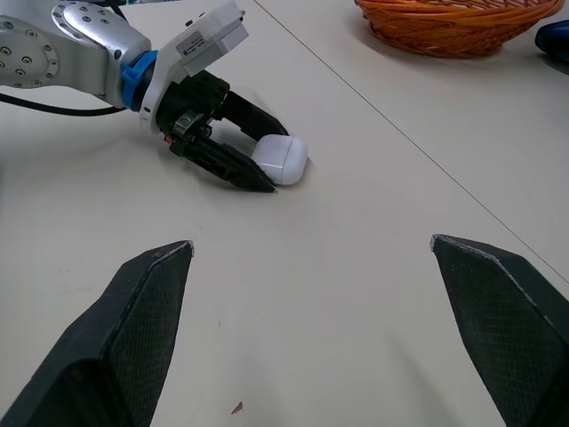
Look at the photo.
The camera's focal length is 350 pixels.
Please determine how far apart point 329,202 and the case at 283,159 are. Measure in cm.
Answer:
5.6
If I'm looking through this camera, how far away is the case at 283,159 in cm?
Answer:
30.7
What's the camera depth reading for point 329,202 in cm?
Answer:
29.6
